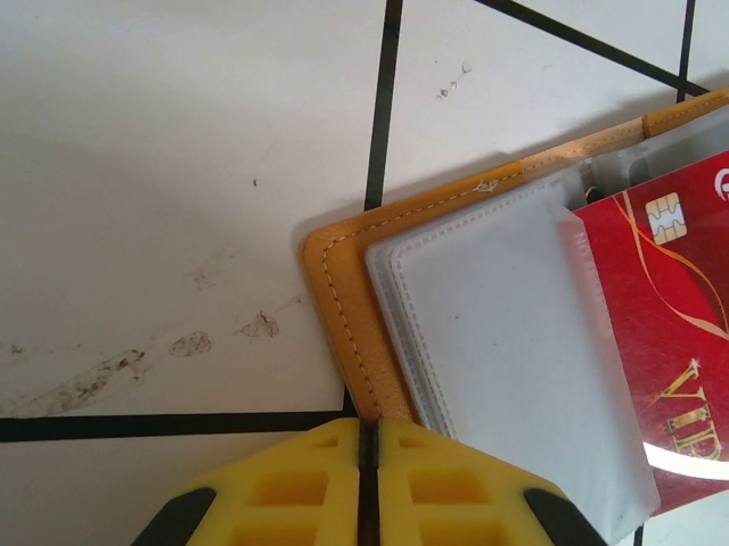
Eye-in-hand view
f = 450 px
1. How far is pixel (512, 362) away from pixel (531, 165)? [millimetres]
47
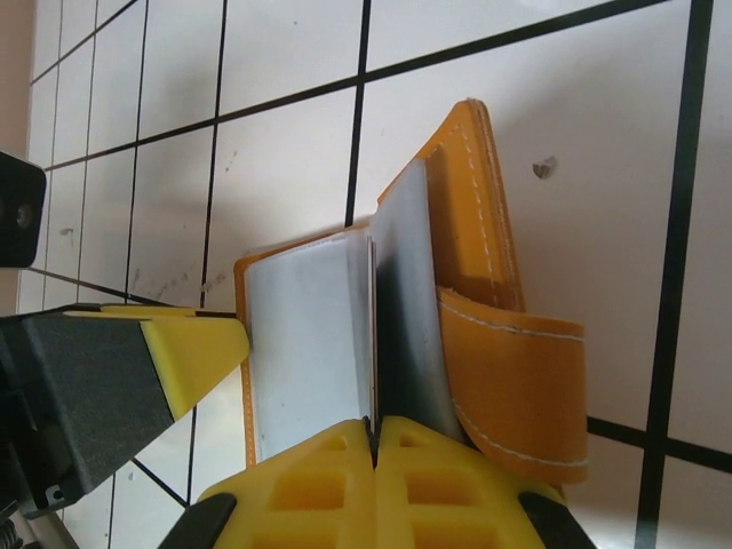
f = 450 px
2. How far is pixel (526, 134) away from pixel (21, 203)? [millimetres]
185
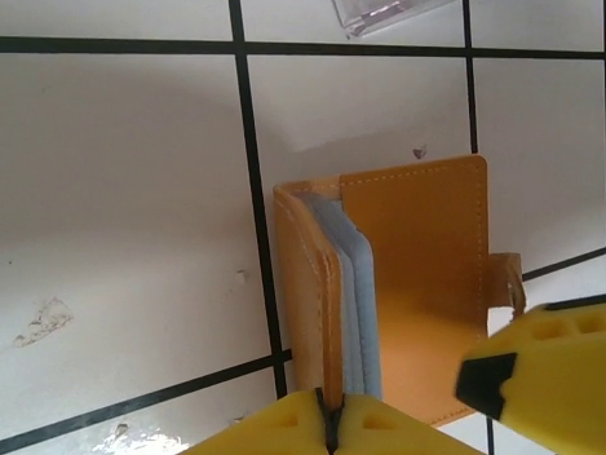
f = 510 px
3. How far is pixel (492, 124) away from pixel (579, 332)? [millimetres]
102
